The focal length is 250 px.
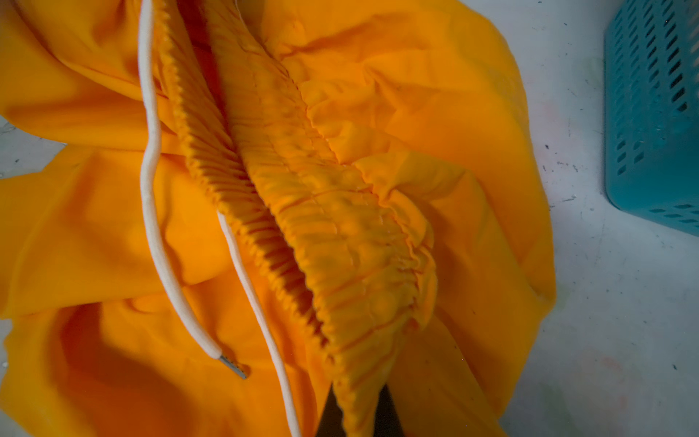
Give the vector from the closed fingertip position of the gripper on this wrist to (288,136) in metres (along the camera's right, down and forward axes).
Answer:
(-0.027, -0.086, 0.011)

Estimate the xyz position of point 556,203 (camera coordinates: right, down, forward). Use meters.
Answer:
(0.152, -0.017, 0.186)

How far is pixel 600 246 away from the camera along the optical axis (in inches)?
6.99

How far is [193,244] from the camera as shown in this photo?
0.397ft

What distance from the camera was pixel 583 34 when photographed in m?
0.241

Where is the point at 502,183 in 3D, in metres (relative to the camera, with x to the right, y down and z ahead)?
(0.083, -0.023, 0.138)

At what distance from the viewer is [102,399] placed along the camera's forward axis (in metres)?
0.110

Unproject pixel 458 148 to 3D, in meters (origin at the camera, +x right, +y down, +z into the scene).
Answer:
(0.059, -0.042, 0.140)

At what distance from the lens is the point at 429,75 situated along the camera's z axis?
0.142 metres

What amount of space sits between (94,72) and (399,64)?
5.91 inches

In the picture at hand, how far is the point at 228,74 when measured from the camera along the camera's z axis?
10.8 centimetres

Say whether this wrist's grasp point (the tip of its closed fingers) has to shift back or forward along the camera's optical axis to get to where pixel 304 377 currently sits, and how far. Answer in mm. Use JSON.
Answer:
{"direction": "forward", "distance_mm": 34}

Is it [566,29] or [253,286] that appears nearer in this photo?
[253,286]

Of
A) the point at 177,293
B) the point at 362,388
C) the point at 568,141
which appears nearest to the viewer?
the point at 362,388

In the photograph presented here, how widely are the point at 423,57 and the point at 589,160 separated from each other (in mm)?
164

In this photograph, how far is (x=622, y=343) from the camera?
0.159 metres

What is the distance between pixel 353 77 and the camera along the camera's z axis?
0.153 metres

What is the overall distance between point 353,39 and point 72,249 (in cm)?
17.8

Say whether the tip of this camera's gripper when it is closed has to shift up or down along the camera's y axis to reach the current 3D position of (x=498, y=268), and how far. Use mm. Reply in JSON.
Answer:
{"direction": "up", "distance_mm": 30}

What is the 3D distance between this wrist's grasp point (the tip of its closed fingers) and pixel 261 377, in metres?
0.061

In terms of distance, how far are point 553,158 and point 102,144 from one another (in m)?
0.298

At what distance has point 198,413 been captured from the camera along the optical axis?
0.388 feet

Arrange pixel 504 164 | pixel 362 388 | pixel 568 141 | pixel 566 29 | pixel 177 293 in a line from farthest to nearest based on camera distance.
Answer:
pixel 566 29, pixel 568 141, pixel 504 164, pixel 177 293, pixel 362 388

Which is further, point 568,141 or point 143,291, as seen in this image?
point 568,141

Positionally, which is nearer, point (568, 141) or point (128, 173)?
point (128, 173)

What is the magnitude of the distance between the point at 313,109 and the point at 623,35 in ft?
0.939

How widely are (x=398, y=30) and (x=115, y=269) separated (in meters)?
0.191
